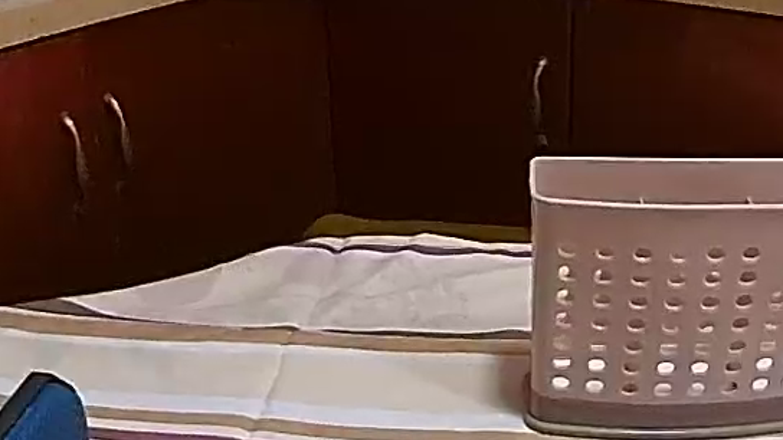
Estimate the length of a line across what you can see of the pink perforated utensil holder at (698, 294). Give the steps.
Physical size ~ 15.6 cm
Edge pixels: (695, 434), (696, 160)
Apparent size = sqrt((696 - 695)**2 + (434 - 160)**2) = 274 px
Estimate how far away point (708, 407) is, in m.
0.47
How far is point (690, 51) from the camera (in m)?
0.89
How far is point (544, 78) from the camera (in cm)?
100.5
